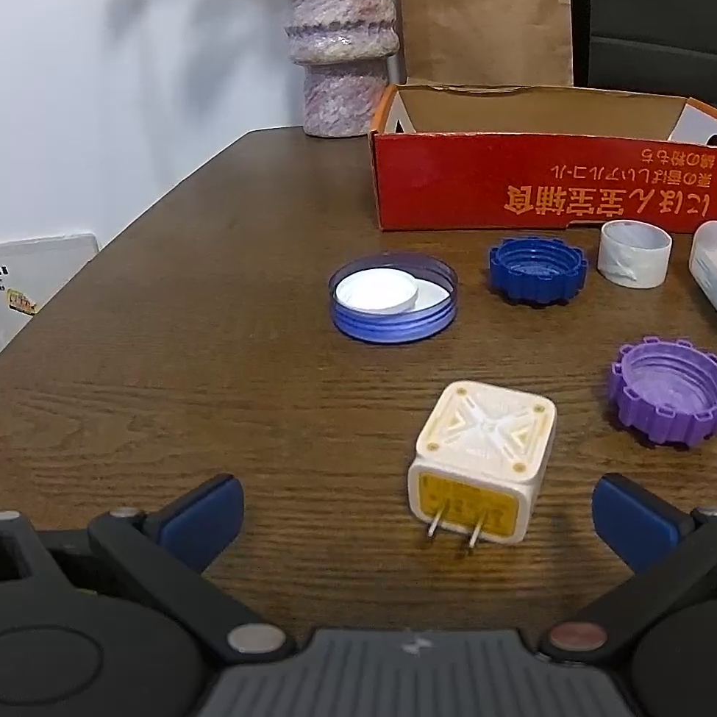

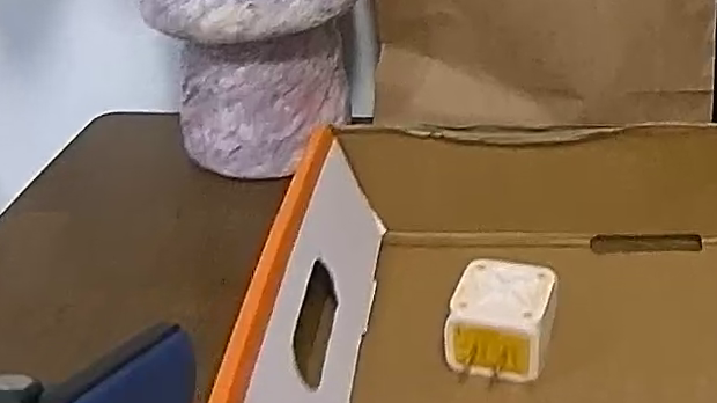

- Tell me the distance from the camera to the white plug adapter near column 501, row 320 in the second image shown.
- 35.1 cm
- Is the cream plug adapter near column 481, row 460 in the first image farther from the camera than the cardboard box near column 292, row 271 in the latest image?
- no
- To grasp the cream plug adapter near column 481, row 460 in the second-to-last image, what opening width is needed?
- 4.1 cm
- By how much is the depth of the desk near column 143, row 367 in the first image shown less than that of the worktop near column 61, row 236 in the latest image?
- 20.1 cm
